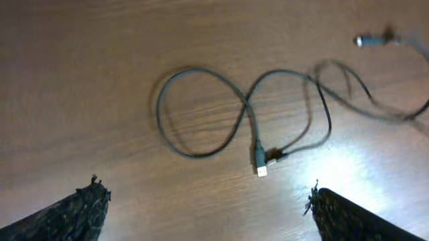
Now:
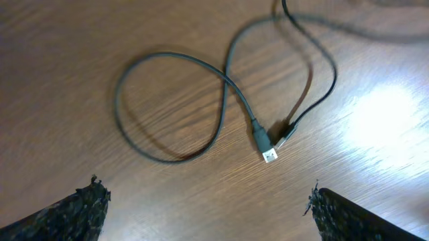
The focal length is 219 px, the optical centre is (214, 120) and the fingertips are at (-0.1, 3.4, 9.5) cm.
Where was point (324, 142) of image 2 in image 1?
[301, 173]
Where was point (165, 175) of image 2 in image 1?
[176, 165]
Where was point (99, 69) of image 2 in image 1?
[153, 67]
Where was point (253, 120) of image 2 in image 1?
[258, 140]
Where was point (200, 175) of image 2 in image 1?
[203, 173]
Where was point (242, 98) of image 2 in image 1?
[255, 122]
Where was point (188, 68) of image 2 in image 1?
[221, 88]
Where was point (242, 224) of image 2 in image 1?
[224, 224]
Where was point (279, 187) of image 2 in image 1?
[261, 199]
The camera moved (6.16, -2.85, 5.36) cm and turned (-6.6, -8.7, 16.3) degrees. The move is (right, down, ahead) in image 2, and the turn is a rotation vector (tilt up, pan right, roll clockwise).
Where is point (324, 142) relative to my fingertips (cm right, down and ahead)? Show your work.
Same point in image 1: (301, 173)
Lens distortion: small
Without the rotation = (301, 173) rotated by (6.6, 8.7, -16.3) degrees = (349, 117)
Parallax in x = 349 - 324 = 25 px
Pixels from centre = 349 - 214 = 135 px
Depth = (focal length * move right - pixels from centre * move ahead) / parallax = (219 * 6.16 - 135 * 5.36) / 25 = (1349.04 - 723.6) / 25 = 625.44 / 25 = 25.0 cm
Right of the camera = (x - centre x) * depth / focal length = (324 - 214) * 25.0 / 219 = 12.6 cm
Down from the camera = (y - centre y) * depth / focal length = (142 - 120) * 25.0 / 219 = 2.5 cm
Offset = (right, down, depth) - fingertips = (12.6, 2.5, 25.0) - (-0.1, 3.4, 9.5) = (12.7, -0.9, 15.5) cm
Between the fingers? no
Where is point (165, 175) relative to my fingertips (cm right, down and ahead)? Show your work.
Same point in image 1: (176, 165)
Lens distortion: small
Without the rotation = (176, 165) rotated by (6.6, 8.7, -16.3) degrees = (220, 143)
Parallax in x = 220 - 165 = 55 px
Pixels from centre = 220 - 214 = 6 px
Depth = (focal length * move right - pixels from centre * move ahead) / parallax = (219 * 6.16 - 6 * 5.36) / 55 = (1349.04 - 32.16) / 55 = 1316.88 / 55 = 23.9 cm
Right of the camera = (x - centre x) * depth / focal length = (165 - 214) * 23.9 / 219 = -5.3 cm
Down from the camera = (y - centre y) * depth / focal length = (175 - 120) * 23.9 / 219 = 6.0 cm
Offset = (right, down, depth) - fingertips = (-5.3, 6.0, 23.9) - (-0.1, 3.4, 9.5) = (-5.2, 2.6, 14.4) cm
Between the fingers? no
